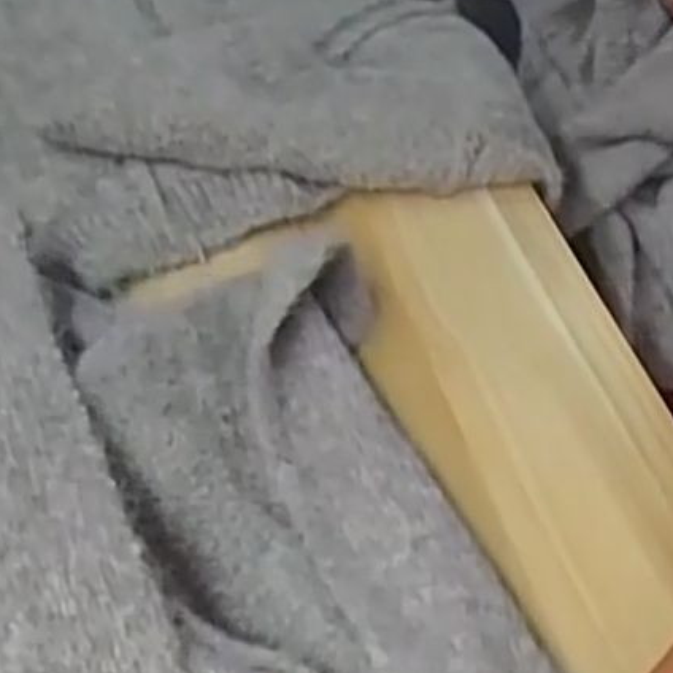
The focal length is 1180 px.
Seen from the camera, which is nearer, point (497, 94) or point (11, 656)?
point (11, 656)

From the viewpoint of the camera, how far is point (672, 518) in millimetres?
562

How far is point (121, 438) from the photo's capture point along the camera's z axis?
0.515 meters

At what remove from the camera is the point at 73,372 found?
1.709 ft

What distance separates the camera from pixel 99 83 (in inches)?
26.20

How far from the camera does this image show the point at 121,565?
44.5cm

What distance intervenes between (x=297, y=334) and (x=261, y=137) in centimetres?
13.5

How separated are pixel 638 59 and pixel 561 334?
1.095 feet

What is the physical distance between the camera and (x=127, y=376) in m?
0.532

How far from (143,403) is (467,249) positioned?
232 millimetres

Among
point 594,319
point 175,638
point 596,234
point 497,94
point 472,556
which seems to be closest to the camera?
point 175,638

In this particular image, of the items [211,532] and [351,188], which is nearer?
[211,532]

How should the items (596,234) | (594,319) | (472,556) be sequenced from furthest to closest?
1. (596,234)
2. (594,319)
3. (472,556)

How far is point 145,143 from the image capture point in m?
0.665

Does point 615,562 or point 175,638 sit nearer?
point 175,638

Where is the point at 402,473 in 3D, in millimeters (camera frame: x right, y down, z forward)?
(30, 63, 541)

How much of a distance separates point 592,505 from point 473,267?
0.532ft

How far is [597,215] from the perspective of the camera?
2.677 ft

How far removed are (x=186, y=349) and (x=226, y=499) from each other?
0.078m

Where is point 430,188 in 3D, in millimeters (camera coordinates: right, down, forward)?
(56, -87, 694)

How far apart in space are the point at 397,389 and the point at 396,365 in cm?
1.8

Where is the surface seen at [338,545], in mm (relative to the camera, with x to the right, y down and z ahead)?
(1, 91, 513)

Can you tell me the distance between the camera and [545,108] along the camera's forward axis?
1054mm
